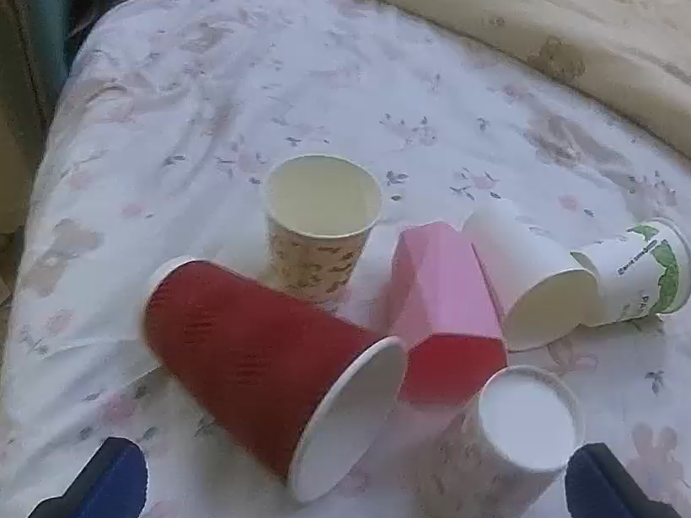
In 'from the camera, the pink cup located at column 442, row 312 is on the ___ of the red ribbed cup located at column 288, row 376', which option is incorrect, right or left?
Left.
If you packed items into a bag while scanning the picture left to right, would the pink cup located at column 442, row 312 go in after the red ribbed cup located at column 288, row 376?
Yes.
